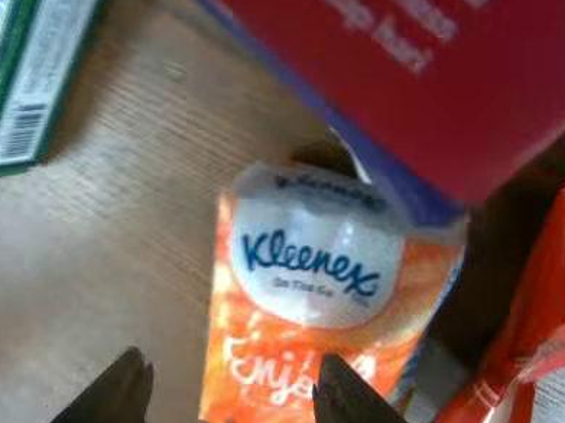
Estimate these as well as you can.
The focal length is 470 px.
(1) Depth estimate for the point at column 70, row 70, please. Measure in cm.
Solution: 14 centimeters
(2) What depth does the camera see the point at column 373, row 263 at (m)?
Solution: 0.10 meters
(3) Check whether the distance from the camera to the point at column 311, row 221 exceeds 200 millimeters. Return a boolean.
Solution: false
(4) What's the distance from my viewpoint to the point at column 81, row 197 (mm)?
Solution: 168 millimeters
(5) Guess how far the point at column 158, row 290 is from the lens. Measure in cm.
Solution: 17 centimeters
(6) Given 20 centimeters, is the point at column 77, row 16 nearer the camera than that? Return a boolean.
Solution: true
